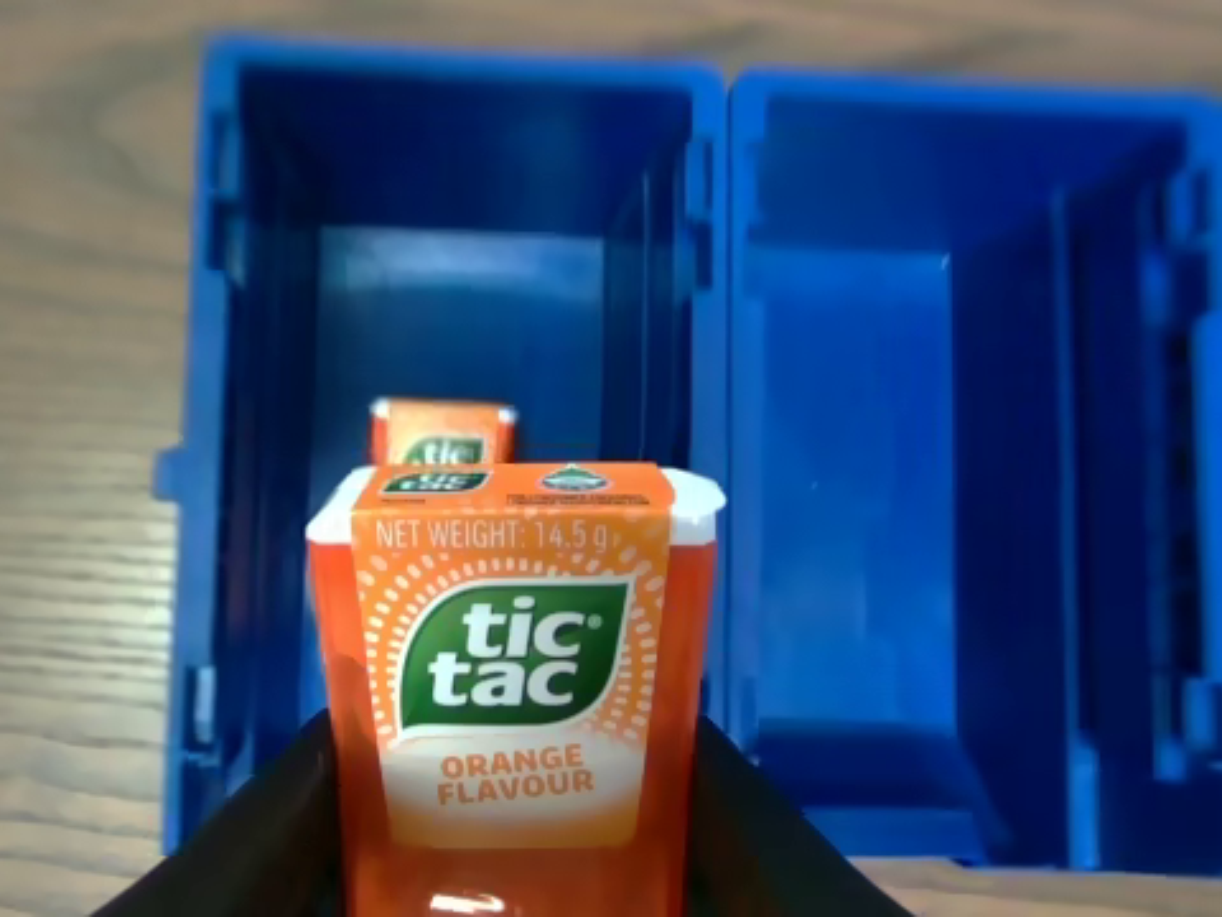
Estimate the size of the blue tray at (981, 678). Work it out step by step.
Real span ≈ 17.3 cm
Edge pixels: (995, 90), (995, 862)
Span in pixels = 862 - 90 = 772 px
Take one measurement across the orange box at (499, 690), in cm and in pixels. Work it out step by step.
Real span ≈ 3.5 cm
Edge pixels: (329, 690), (698, 690)
Span in pixels = 698 - 329 = 369 px
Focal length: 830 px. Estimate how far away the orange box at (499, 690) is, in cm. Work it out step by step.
Distance = focal length × real span / span in pixels = 830 × 3.5 / 369 = 7.9 cm
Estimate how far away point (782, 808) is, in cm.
7.0
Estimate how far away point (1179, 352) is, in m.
0.164
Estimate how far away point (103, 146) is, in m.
0.231
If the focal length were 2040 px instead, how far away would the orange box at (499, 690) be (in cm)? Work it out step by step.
Distance = focal length × real span / span in pixels = 2040 × 3.5 / 369 = 19.3 cm
